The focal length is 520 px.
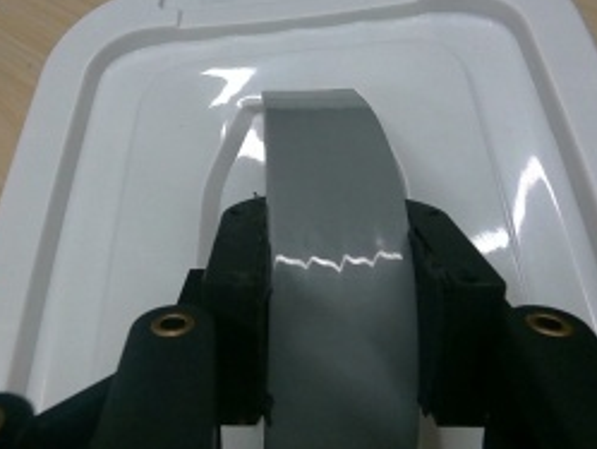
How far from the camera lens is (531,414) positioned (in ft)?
0.208

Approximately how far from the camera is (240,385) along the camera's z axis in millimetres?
80

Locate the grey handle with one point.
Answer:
[329, 217]

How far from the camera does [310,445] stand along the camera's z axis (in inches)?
3.34

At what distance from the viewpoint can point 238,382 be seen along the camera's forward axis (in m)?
0.080

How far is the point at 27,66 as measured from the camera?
35.7cm

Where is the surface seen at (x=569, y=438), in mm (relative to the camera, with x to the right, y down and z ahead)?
(28, 22, 55)

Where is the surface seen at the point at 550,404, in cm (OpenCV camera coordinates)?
(2.8, 2.0, 6.0)

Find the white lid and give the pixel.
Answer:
(77,207)

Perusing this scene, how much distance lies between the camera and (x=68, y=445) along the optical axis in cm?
6.5

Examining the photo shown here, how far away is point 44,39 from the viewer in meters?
0.368

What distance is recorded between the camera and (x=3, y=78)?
0.355 m

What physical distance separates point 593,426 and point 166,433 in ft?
0.146
